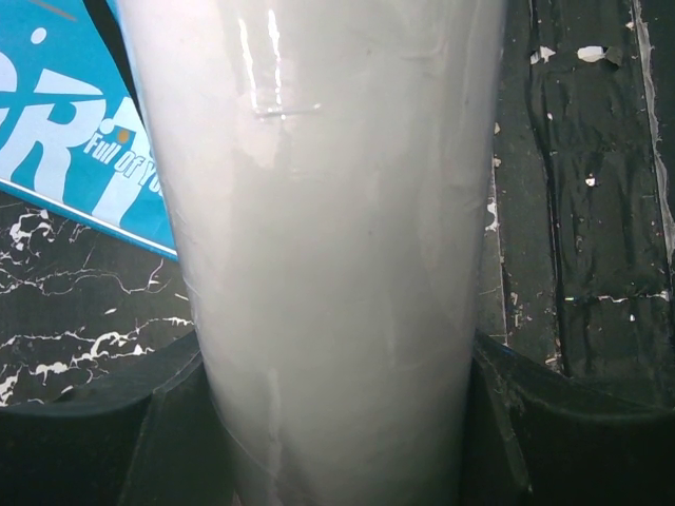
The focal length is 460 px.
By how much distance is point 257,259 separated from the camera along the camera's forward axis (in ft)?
0.233

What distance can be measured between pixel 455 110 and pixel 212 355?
6.1 centimetres

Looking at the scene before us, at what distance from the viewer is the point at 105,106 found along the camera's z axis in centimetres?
37.8

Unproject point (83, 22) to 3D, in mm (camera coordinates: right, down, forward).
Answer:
(-218, -198, 397)

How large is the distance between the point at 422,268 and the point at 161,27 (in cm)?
5.2

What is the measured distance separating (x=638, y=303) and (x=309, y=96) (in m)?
0.289

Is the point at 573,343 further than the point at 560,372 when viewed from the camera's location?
Yes

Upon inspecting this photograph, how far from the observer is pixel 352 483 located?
85 millimetres

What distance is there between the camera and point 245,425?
0.086m

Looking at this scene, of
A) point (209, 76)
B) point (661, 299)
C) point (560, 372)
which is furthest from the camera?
point (661, 299)

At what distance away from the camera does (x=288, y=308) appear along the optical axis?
0.072m

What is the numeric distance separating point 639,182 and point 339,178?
0.964 ft

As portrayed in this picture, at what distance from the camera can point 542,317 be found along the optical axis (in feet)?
0.952

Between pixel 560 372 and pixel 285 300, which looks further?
pixel 560 372

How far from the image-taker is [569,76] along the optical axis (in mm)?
309

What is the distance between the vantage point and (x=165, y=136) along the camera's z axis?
0.072 metres

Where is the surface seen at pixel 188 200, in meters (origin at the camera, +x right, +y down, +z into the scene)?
(-0.024, -0.008, 0.074)

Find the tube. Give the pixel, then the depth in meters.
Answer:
(334, 211), 0.068 meters
